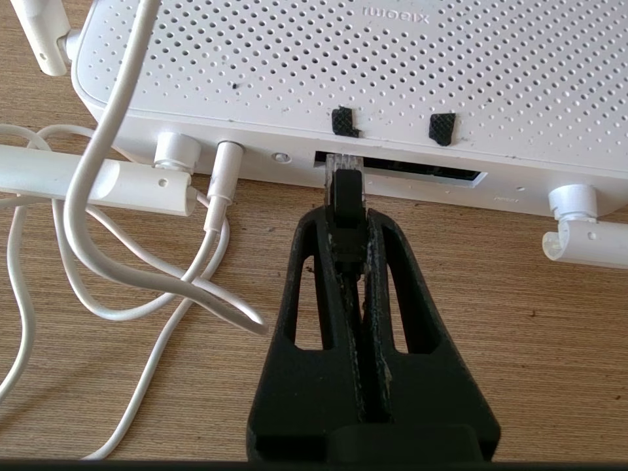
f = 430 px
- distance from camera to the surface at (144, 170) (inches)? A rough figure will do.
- 5 inches
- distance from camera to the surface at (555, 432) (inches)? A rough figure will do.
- 6 inches
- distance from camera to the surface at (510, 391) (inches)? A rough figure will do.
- 6 inches
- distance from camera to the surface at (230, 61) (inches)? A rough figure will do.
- 5 inches
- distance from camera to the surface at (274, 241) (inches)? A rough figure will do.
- 6 inches
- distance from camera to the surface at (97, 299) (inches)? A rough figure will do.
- 6 inches
